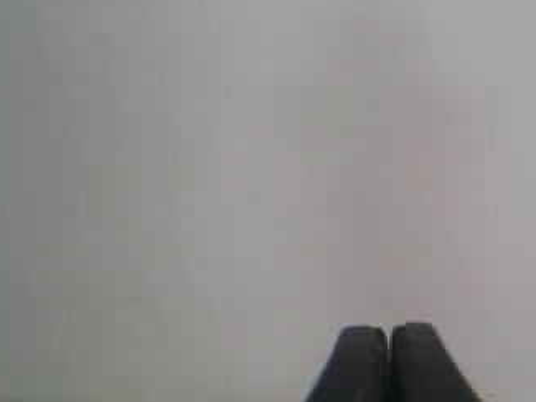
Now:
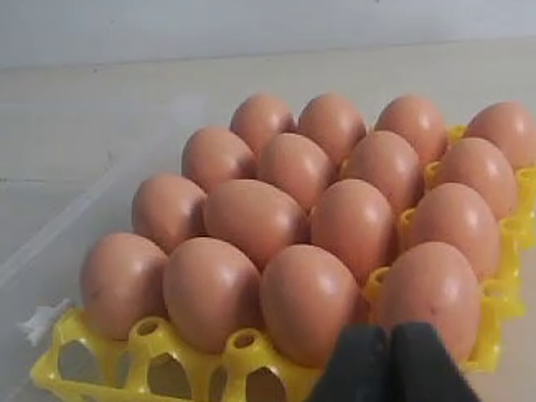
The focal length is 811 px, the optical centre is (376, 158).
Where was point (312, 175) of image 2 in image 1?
out of view
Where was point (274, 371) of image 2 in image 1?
out of view
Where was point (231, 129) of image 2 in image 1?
out of view
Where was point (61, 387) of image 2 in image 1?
out of view
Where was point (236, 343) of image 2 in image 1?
out of view
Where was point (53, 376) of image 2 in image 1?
out of view
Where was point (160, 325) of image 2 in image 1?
out of view
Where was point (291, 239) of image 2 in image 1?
out of view
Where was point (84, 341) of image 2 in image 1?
out of view
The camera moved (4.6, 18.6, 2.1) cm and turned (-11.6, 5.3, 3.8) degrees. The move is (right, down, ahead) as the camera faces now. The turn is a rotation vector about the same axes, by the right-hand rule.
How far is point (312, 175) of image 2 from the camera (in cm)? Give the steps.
Match in image 1: out of view, so can't triangulate
Estimated depth ≈ 42.7 cm
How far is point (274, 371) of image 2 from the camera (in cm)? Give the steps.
Match in image 1: out of view, so can't triangulate
Estimated depth ≈ 33.8 cm
